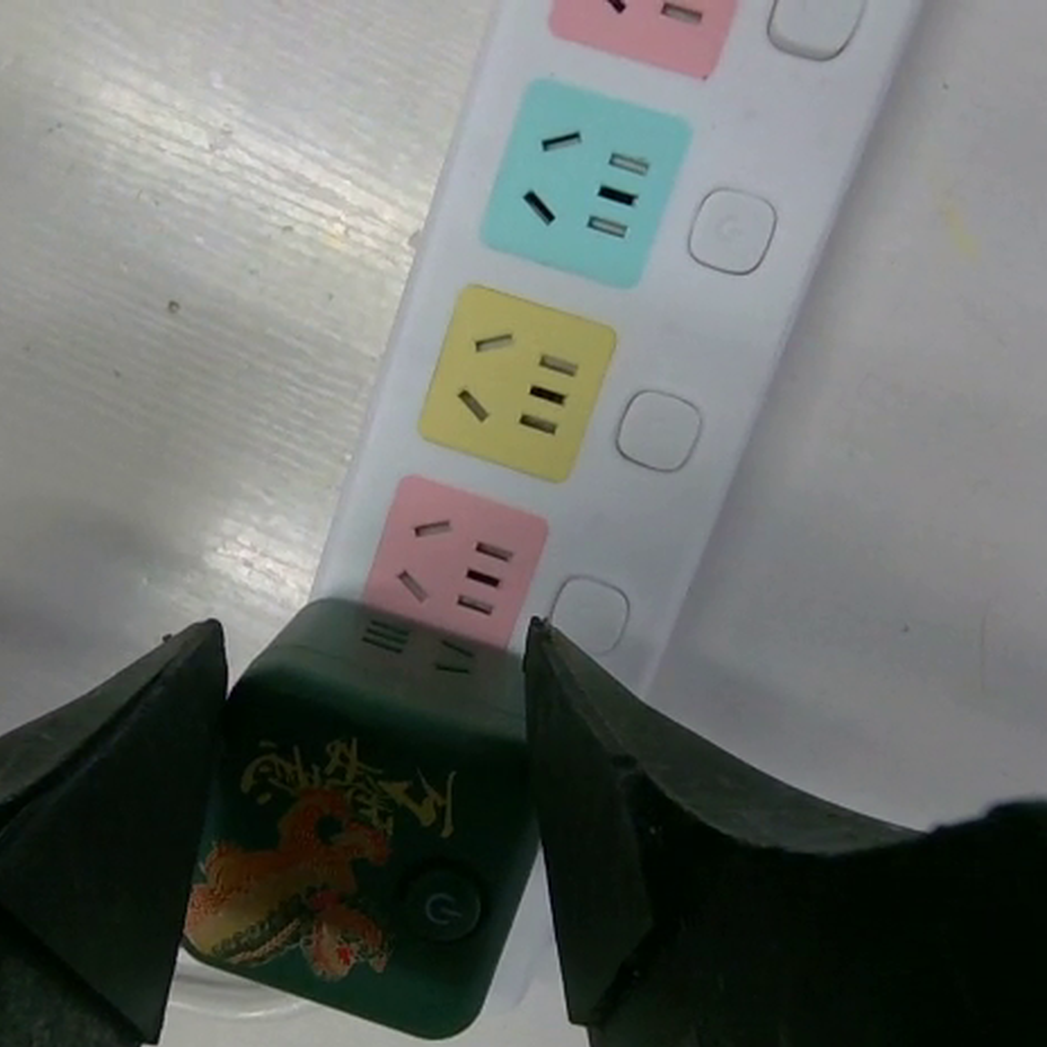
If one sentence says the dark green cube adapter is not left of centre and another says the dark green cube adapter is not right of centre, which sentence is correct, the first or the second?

the second

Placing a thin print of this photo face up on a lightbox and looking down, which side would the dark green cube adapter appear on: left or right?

left

